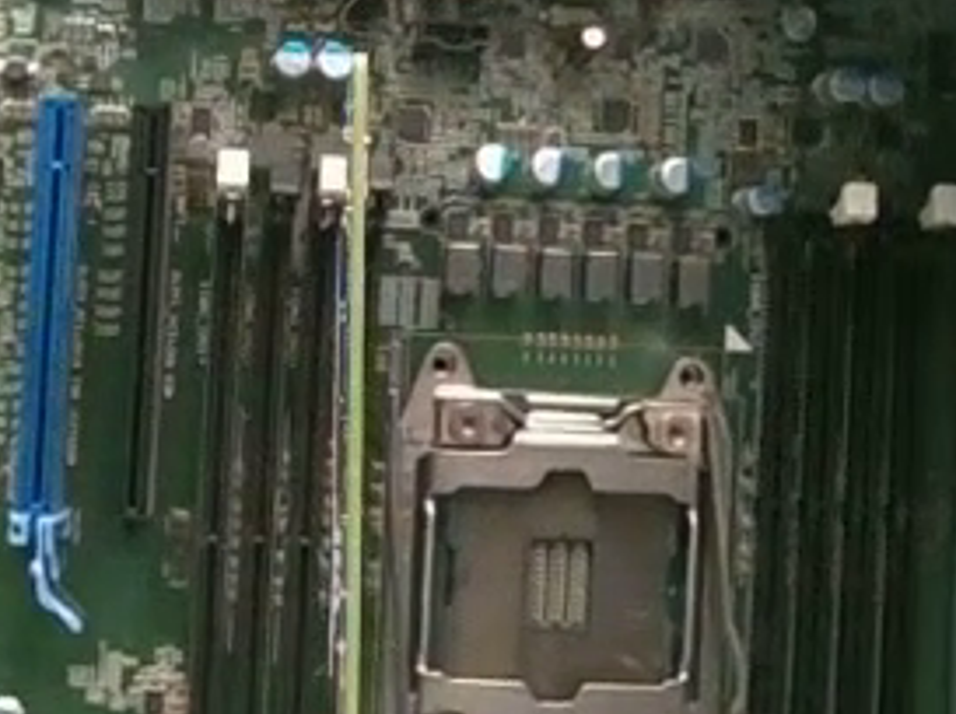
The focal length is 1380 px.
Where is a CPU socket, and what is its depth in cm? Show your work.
Location: (558, 628)
Edge pixels: (390, 569), (729, 592)
Size in the image = sqrt((729 - 390)**2 + (592 - 569)**2) = 340 px
Actual size ~ 7.6 cm
Depth = focal length * actual size / size in the image = 1380 * 7.6 / 340 = 30.8 cm
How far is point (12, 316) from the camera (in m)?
0.308
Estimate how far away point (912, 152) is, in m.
0.315
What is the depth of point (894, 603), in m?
0.308
